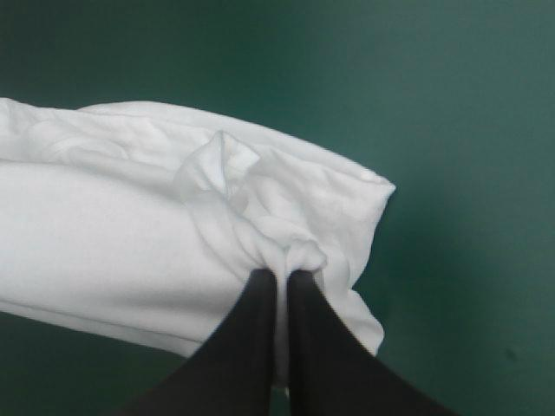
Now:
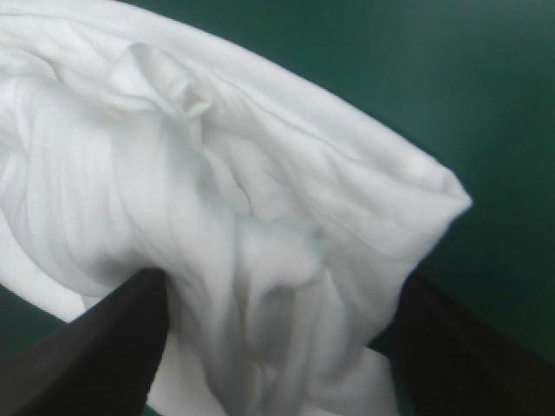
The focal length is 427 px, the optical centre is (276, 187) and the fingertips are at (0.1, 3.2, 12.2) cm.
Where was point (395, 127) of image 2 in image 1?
[354, 159]
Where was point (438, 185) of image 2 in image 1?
[378, 181]
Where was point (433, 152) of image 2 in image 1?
[373, 168]
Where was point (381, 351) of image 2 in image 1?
[359, 291]
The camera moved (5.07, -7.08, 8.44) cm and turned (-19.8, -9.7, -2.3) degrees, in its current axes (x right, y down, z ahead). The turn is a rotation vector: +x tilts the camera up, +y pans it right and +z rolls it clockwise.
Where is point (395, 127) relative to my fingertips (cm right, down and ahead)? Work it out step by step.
In image 1: (354, 159)
Lens distortion: small
With the camera's turn undone = (354, 159) rotated by (19.8, 9.7, 2.3) degrees = (448, 0)
Parallax in y = 0 - 127 = -127 px
Pixels from centre = 0 - 187 = -187 px
Depth = (focal length * move down - pixels from centre * move ahead) / parallax = (427 * (-7.08) - (-187) * 8.44) / (-127) = (-3023.16 - (-1578.28)) / (-127) = -1444.88 / (-127) = 11.4 cm
Right of the camera = (x - centre x) * depth / focal length = (395 - 276) * 11.4 / 427 = 3.2 cm
Down from the camera = (y - centre y) * depth / focal length = (127 - 187) * 11.4 / 427 = -1.6 cm
Offset = (right, down, depth) - fingertips = (3.2, -1.6, 11.4) - (0.1, 3.2, 12.2) = (3.1, -4.8, -0.8) cm
Between the fingers? no
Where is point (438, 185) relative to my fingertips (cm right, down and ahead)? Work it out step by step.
In image 1: (378, 181)
Lens distortion: small
With the camera's turn undone = (378, 181) rotated by (19.8, 9.7, 2.3) degrees = (473, 27)
Parallax in y = 27 - 185 = -158 px
Pixels from centre = 27 - 187 = -160 px
Depth = (focal length * move down - pixels from centre * move ahead) / parallax = (427 * (-7.08) - (-160) * 8.44) / (-158) = (-3023.16 - (-1350.4)) / (-158) = -1672.76 / (-158) = 10.6 cm
Right of the camera = (x - centre x) * depth / focal length = (438 - 276) * 10.6 / 427 = 4.0 cm
Down from the camera = (y - centre y) * depth / focal length = (185 - 187) * 10.6 / 427 = 0.0 cm
Offset = (right, down, depth) - fingertips = (4.0, 0.0, 10.6) - (0.1, 3.2, 12.2) = (3.9, -3.2, -1.6) cm
Between the fingers? no
